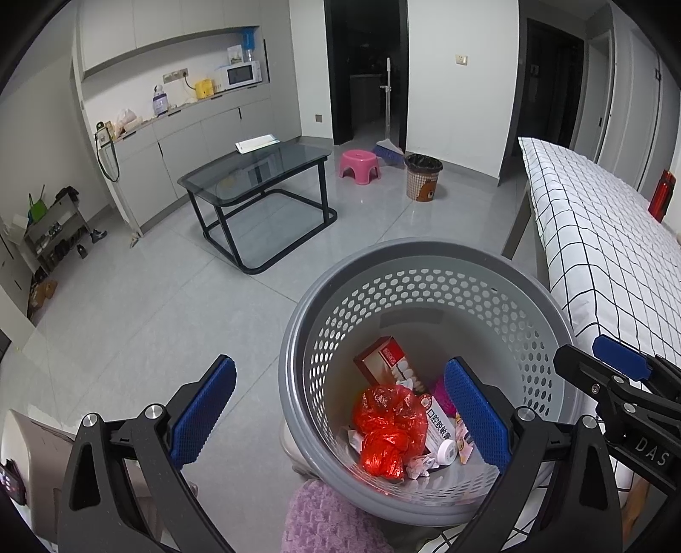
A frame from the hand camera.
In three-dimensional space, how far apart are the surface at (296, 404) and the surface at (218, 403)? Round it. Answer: Straight line: 8 cm.
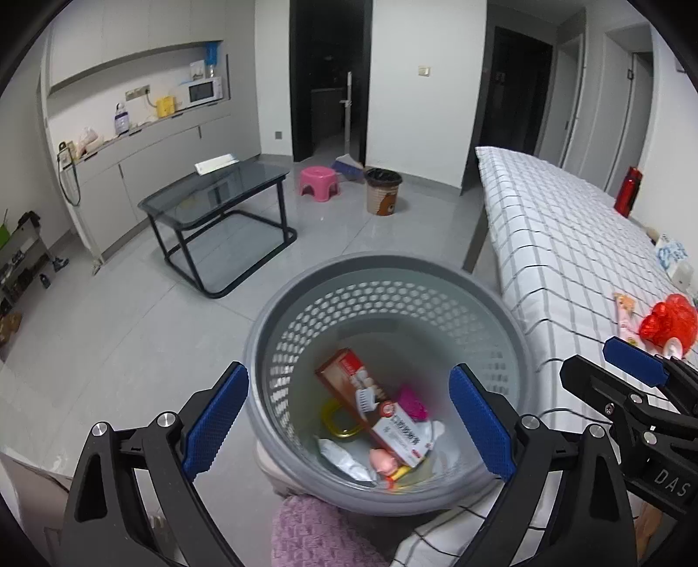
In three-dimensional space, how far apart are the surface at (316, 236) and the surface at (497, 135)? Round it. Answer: Straight line: 301 cm.
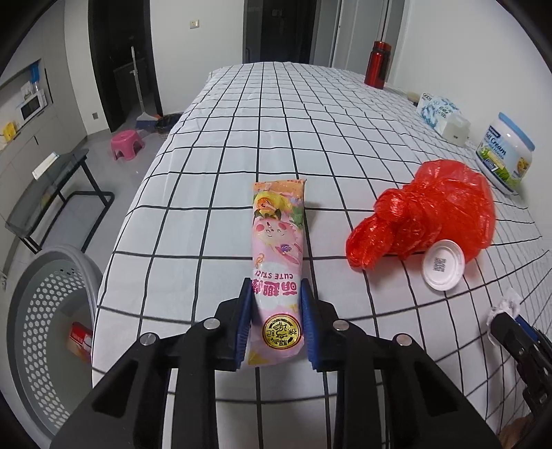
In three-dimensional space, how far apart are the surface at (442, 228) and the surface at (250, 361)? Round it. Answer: Straight line: 16 cm.
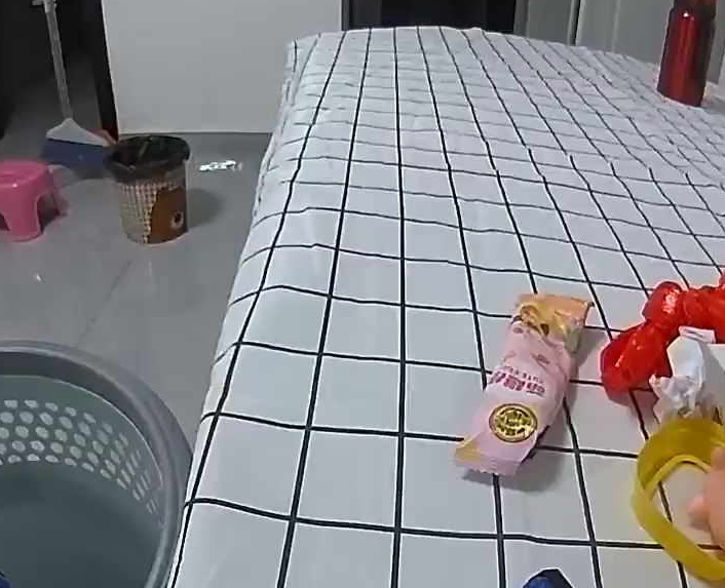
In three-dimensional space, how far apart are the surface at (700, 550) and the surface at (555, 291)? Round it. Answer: Straight line: 19 cm.
